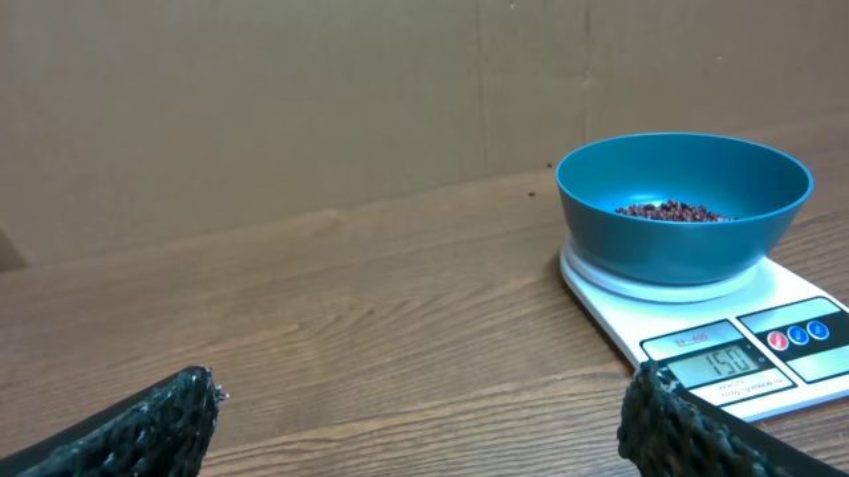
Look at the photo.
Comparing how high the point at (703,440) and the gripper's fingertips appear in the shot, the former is lower.
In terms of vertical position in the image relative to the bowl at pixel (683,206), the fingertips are further down.
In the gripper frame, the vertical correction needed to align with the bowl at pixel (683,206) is 70 mm down.
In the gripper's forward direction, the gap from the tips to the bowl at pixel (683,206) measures 289 mm.
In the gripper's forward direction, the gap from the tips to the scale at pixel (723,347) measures 150 mm.
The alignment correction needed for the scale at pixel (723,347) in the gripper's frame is 194 mm right and 114 mm down.
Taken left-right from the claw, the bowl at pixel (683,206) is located 231 mm right.
